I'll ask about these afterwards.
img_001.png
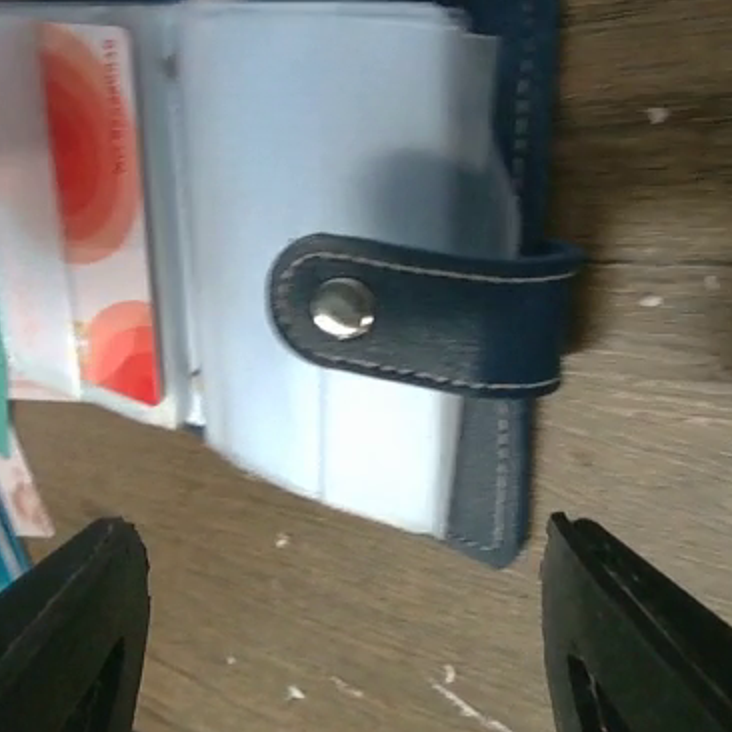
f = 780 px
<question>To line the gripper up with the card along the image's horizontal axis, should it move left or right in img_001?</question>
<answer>left</answer>
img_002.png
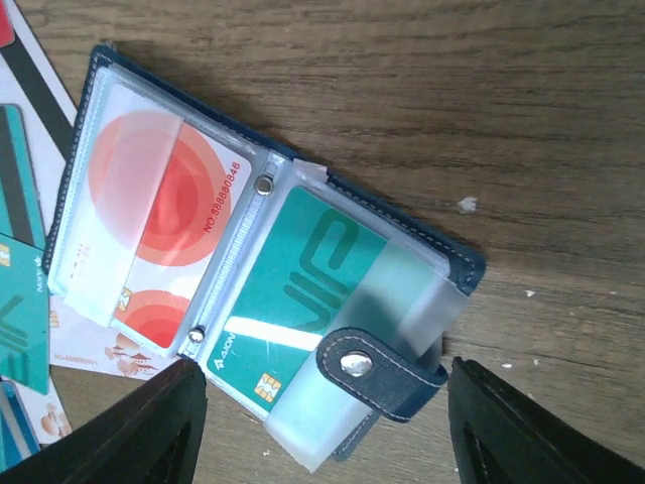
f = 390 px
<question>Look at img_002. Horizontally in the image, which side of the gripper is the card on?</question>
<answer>left</answer>
